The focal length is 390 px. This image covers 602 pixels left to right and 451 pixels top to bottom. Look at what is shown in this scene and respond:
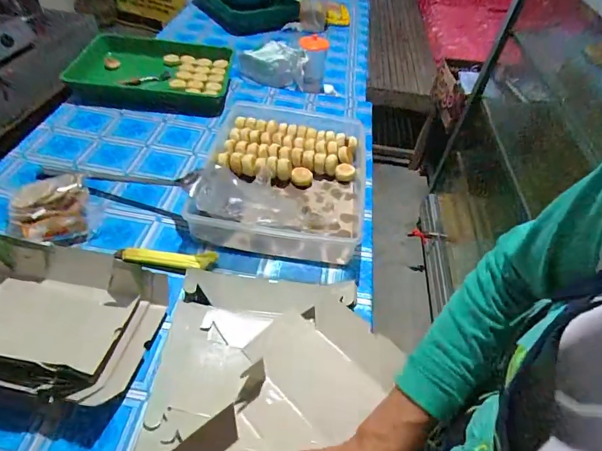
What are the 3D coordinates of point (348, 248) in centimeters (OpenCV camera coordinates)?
(7.4, 3.6, 61.2)

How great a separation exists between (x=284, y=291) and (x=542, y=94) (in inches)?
51.26

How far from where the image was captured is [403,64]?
205.1cm

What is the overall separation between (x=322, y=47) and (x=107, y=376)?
0.851m

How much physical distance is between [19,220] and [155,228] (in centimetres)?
18.5

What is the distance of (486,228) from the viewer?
156.3 cm

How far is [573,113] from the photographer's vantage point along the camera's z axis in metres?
1.413

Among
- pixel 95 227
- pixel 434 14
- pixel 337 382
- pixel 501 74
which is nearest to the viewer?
pixel 337 382

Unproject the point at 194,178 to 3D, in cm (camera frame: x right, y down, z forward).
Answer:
(-17.7, -7.9, 65.4)

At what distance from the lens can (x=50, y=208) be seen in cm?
59.8

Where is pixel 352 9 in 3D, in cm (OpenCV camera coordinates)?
(20.8, -87.4, 159.2)

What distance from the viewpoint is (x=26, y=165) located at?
0.701 meters

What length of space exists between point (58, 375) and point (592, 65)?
65.45 inches

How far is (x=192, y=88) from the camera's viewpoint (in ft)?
3.038

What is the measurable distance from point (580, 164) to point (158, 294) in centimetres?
160.8

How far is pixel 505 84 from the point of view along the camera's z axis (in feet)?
4.326

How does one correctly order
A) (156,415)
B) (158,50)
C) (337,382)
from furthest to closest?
1. (158,50)
2. (337,382)
3. (156,415)

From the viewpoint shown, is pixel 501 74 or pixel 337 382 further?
pixel 501 74

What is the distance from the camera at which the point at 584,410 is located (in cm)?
18.1

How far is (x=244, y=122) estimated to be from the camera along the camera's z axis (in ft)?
2.607

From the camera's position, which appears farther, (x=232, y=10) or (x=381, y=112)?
(x=381, y=112)

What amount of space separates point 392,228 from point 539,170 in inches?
23.82

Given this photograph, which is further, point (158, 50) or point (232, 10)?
point (232, 10)
